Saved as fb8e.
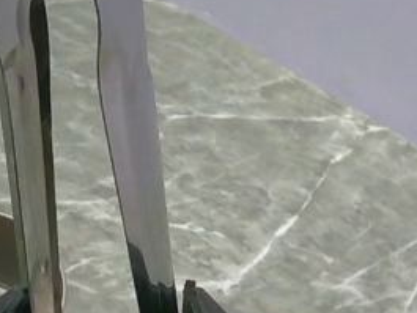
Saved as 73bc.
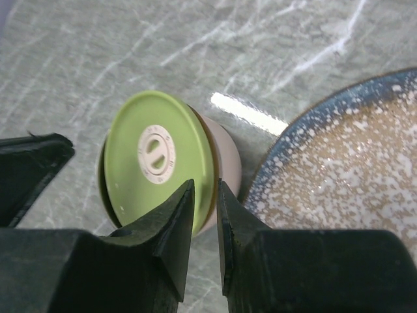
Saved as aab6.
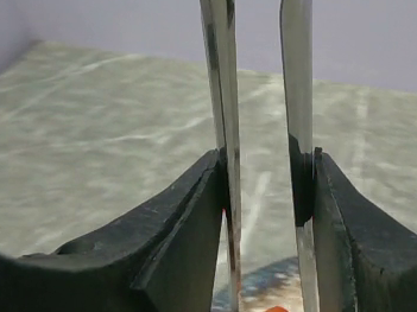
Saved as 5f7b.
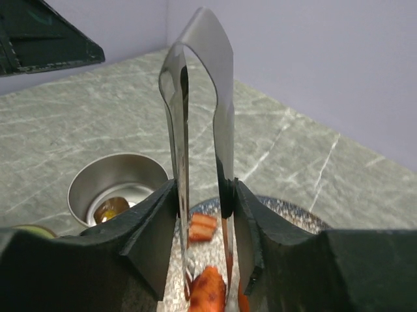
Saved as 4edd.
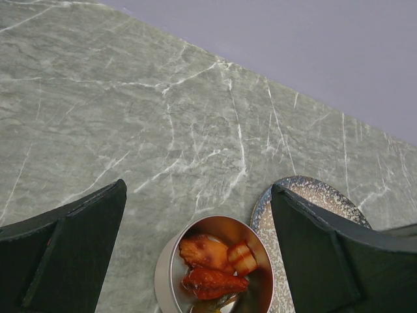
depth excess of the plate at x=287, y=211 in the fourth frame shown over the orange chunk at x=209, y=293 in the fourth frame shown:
10.7cm
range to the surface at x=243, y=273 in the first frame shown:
42.4cm
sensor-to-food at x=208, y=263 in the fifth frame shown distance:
28.3cm
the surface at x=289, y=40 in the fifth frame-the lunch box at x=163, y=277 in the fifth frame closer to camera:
The lunch box at x=163, y=277 in the fifth frame
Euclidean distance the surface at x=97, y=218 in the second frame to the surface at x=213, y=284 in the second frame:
15.9cm
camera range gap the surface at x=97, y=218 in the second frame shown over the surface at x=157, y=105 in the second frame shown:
12.3cm
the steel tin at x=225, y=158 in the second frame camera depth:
18.8cm
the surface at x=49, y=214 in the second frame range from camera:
33.5cm
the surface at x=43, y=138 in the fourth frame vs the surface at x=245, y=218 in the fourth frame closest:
The surface at x=245, y=218 in the fourth frame
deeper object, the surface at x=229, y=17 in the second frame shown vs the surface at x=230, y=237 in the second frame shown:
The surface at x=229, y=17 in the second frame shown
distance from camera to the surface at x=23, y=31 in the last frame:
35.4cm
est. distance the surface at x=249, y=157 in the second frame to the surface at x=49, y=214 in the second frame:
28.0cm
